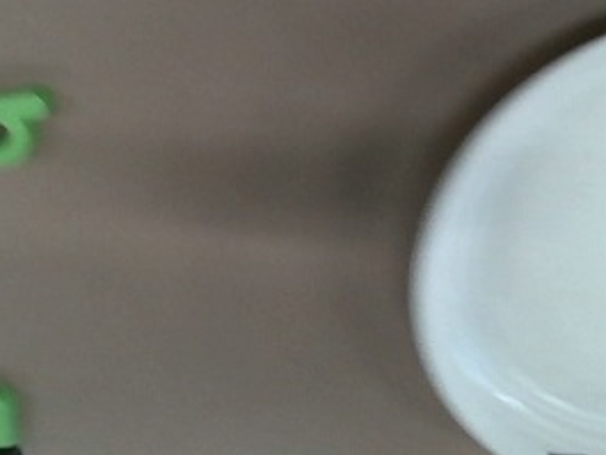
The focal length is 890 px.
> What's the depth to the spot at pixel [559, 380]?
About 33.8 cm.
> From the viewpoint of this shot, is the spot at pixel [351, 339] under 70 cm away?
Yes
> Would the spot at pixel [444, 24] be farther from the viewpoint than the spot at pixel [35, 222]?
No
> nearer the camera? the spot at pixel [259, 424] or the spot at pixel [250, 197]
Should be the spot at pixel [250, 197].
